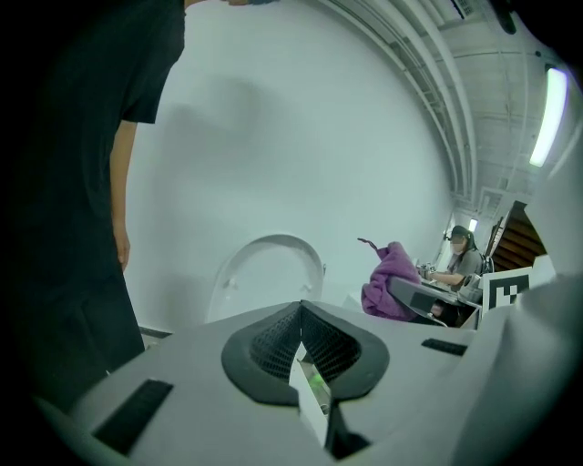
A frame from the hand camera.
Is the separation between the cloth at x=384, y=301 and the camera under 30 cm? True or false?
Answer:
true
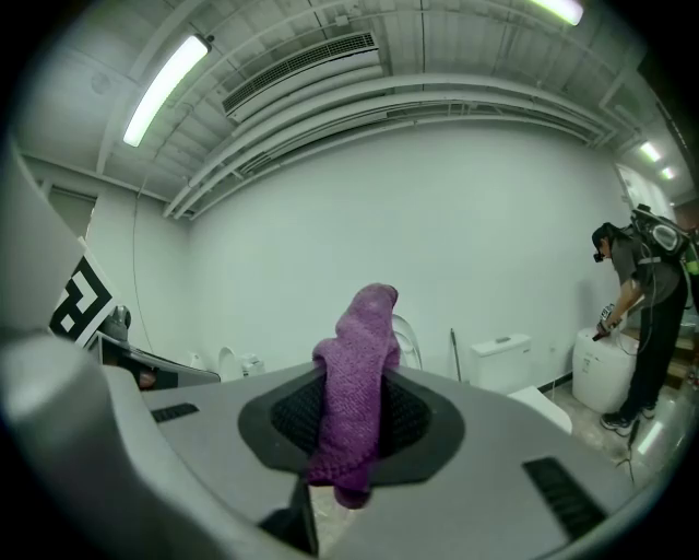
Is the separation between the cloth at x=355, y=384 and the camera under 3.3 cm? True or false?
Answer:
false
